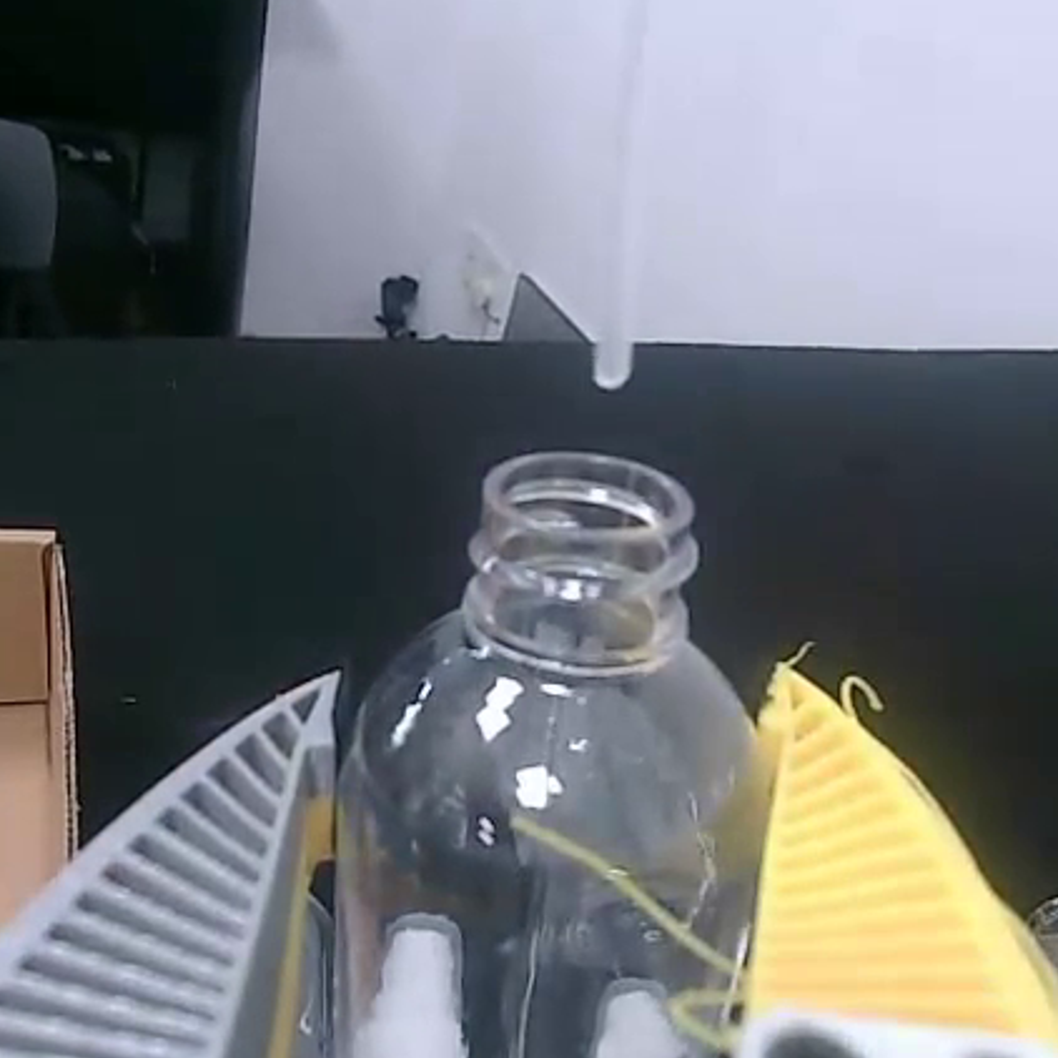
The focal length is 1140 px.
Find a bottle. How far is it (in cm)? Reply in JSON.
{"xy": [550, 755], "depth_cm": 10.5}
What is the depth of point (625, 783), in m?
0.105
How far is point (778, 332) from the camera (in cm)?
109.3
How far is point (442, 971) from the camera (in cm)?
10.9
